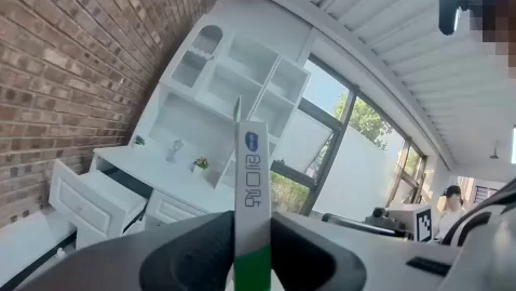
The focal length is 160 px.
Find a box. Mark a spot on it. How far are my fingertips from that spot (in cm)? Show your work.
Where the fingertips would meet: pixel (259, 209), depth: about 11.0 cm
Box: pixel (252, 204), depth: about 9.4 cm
Forward = object depth - fingertip depth = 9.4 - 11.0 = -1.6 cm
Right of the fingertips: about -0.6 cm
Down from the fingertips: about -1.0 cm
Total distance = sqrt(forward^2 + right^2 + down^2) = sqrt((-1.6)^2 + (-0.6)^2 + (-1.0)^2) = 2.0 cm
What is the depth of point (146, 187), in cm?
83.6
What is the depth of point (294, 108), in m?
1.227
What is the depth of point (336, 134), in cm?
202.5
